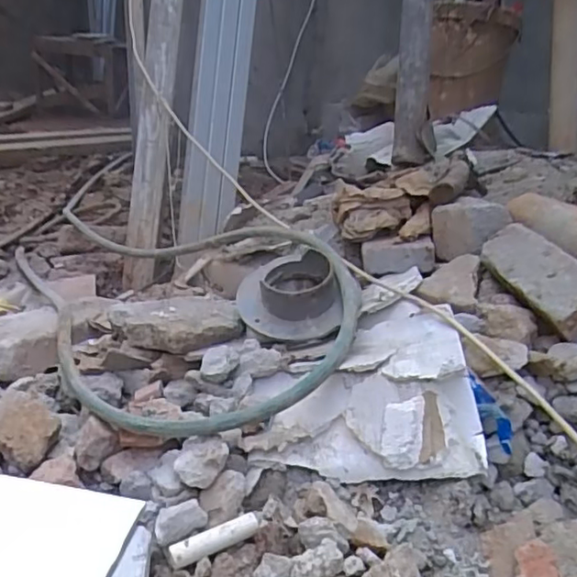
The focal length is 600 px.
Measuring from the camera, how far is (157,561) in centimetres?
60.5

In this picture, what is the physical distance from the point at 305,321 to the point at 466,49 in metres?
1.21

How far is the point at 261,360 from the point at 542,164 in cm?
73.8

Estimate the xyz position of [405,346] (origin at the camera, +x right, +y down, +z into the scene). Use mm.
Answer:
(141, 70, 731)

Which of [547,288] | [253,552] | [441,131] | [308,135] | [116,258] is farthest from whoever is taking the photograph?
[308,135]

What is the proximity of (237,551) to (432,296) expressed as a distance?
41.5cm

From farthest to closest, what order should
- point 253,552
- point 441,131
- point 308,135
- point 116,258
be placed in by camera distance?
point 308,135
point 441,131
point 116,258
point 253,552

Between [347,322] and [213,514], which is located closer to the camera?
[213,514]

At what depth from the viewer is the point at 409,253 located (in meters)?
0.93

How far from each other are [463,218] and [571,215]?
0.14m

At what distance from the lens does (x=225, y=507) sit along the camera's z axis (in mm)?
619

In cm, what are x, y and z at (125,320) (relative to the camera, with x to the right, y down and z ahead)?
(-23.0, 4.5, 83.9)

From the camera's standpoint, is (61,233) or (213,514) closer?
(213,514)

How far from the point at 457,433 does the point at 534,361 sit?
14.3 cm

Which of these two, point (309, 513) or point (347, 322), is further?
point (347, 322)

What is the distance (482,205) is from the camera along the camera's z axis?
0.91m

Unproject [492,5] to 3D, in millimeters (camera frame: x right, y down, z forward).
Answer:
(564, -783, 1680)

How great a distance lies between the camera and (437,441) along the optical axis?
2.094ft

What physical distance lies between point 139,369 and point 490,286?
0.49 m

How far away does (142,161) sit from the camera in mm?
1372

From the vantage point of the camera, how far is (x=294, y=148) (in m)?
2.50

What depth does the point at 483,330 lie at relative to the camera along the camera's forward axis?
2.446 feet

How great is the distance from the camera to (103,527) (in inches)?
23.80
